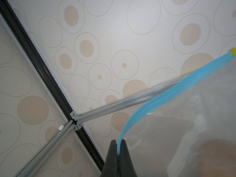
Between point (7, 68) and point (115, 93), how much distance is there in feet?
1.258

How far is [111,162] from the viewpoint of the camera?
0.067m

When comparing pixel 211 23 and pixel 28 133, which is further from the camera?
pixel 28 133

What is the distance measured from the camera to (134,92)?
0.399 metres

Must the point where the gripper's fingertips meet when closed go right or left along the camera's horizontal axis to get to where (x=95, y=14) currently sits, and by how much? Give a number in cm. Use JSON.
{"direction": "left", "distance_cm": 7.1}

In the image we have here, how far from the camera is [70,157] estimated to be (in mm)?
432

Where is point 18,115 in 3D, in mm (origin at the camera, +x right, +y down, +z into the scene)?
(-324, 83, 323)

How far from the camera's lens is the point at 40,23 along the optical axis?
1.189ft

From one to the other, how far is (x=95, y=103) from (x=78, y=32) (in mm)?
271

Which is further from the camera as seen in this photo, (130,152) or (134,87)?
(134,87)

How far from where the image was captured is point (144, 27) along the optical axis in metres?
0.314

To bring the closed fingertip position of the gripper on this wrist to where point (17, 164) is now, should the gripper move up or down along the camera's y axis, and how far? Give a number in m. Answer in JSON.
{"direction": "down", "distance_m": 0.154}

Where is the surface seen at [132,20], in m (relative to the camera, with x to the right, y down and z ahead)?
(0.045, -0.200, 0.312)

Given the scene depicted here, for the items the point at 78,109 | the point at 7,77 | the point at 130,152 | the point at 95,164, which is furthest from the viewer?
the point at 95,164

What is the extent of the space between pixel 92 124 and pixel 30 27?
0.454 metres

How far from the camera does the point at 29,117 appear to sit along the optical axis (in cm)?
34.8

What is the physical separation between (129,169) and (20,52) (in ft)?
1.773

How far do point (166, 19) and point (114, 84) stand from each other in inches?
10.22

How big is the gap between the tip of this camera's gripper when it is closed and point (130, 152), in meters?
0.115

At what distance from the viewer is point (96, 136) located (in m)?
0.525

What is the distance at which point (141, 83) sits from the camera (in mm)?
382

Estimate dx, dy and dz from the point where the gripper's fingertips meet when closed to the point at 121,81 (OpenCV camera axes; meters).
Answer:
(0.012, -0.077, 0.296)

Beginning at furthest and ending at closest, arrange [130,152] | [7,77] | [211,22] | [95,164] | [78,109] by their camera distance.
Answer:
1. [95,164]
2. [78,109]
3. [7,77]
4. [211,22]
5. [130,152]

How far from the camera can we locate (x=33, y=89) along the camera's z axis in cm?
38.7

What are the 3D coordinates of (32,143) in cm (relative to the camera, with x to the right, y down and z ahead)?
(-28.6, 17.1, 33.2)

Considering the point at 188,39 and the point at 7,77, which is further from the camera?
the point at 7,77

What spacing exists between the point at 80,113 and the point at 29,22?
39.4 cm
